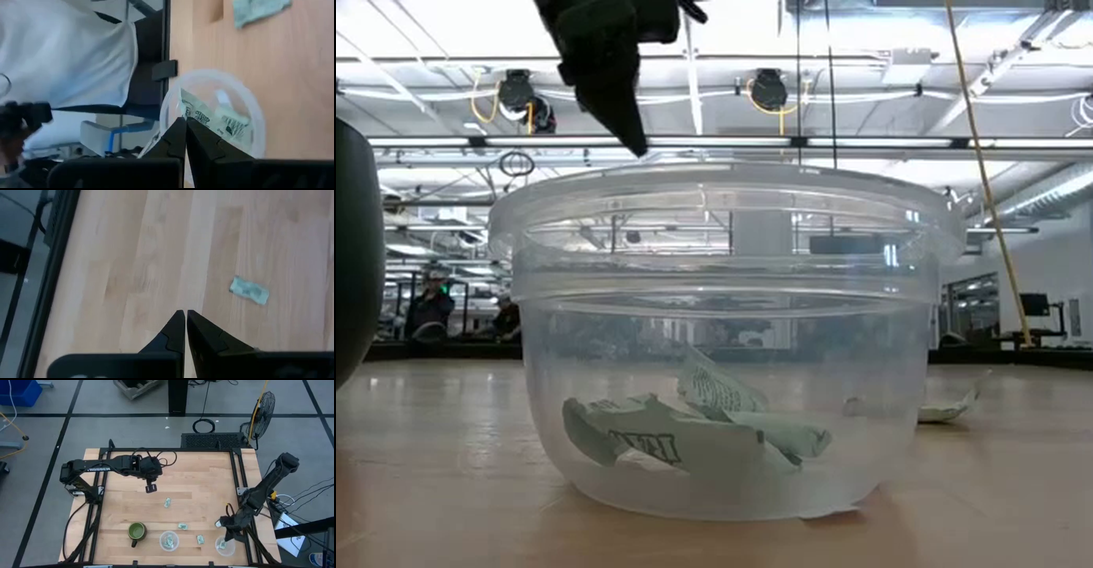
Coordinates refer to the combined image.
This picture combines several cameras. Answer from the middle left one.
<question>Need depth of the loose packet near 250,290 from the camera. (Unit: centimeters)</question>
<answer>28.1 centimeters</answer>
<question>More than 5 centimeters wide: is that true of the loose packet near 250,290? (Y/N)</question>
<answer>N</answer>
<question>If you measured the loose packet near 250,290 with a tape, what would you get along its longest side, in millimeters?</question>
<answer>62 millimeters</answer>
